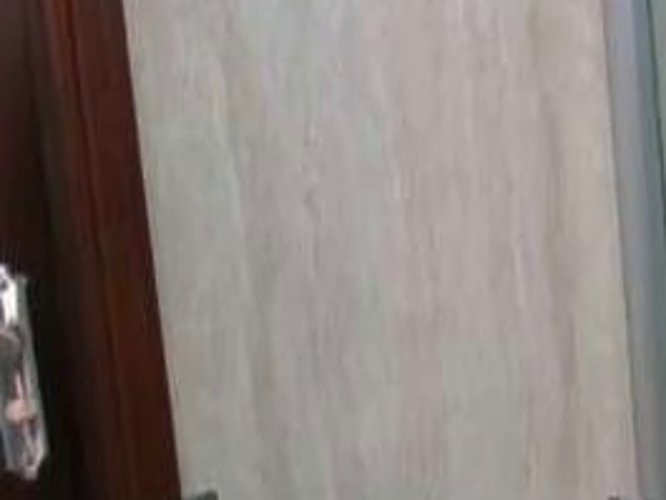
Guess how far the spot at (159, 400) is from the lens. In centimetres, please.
The camera sees the spot at (159, 400) at a depth of 70.6 cm.
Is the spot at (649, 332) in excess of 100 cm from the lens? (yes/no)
no
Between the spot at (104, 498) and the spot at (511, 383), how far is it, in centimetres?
The actual distance between the spot at (511, 383) and the spot at (104, 498) is close to 40.7 cm.
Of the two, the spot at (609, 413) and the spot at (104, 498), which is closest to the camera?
Between the spot at (609, 413) and the spot at (104, 498), the one more in the foreground is the spot at (104, 498).
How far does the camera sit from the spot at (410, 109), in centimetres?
From the look of it, the spot at (410, 109) is 80.1 cm from the camera.
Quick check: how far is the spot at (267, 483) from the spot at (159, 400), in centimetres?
From the spot at (267, 483) to the spot at (159, 400) it is 12.2 cm.
